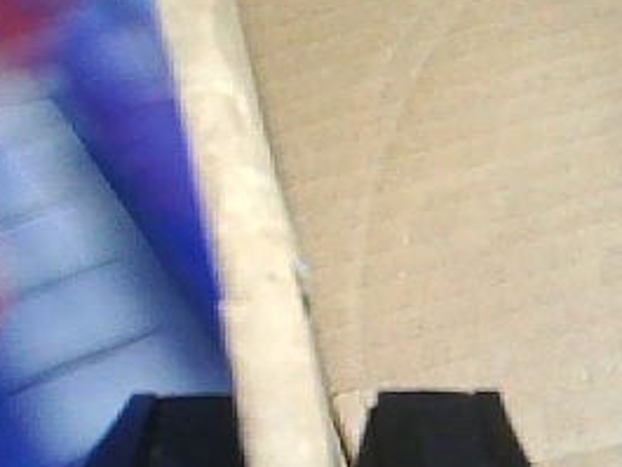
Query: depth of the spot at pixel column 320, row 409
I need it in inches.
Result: around 4.0 in
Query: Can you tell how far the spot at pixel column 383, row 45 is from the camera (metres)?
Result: around 0.318 m
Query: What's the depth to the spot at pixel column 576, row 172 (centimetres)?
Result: around 30.5 cm
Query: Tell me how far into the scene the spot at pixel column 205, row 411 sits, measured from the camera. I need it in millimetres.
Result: around 112 mm
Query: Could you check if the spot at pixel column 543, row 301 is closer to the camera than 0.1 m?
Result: no
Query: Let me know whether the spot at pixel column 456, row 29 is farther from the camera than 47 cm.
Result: no
